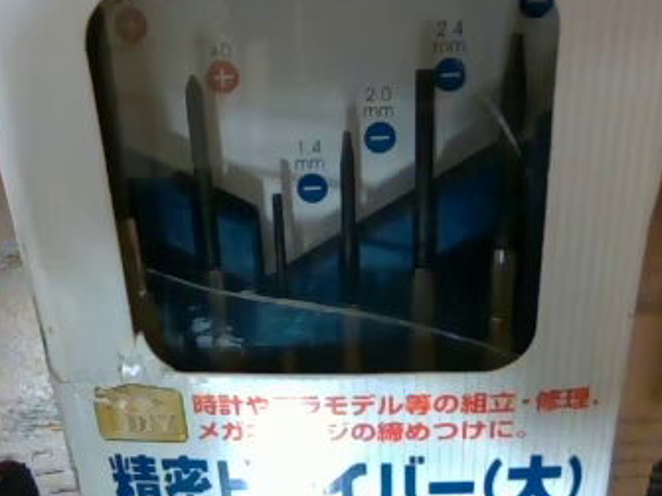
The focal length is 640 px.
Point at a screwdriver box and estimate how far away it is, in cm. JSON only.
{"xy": [332, 115], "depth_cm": 8.4}
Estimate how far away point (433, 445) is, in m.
0.08
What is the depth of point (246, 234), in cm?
8.7
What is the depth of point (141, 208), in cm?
8.4
